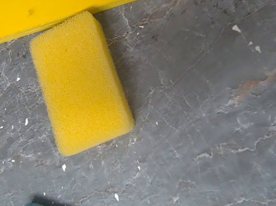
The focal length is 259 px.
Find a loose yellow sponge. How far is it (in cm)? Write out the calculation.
Pixel: (82, 84)
Endpoints: (58, 24), (99, 144)
Apparent span = √((99 − 58)² + (144 − 24)²) = 127 px
Physical span ≈ 11.2 cm
Distance = focal length × physical span ÷ apparent span = 259 × 11.2 ÷ 127 = 22.8 cm
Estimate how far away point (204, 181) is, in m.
0.222
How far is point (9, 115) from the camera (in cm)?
28.1
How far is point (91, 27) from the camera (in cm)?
23.9
